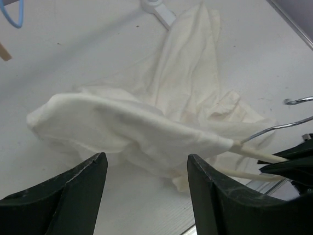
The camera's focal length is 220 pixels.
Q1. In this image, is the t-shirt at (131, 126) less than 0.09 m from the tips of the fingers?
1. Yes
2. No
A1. 1

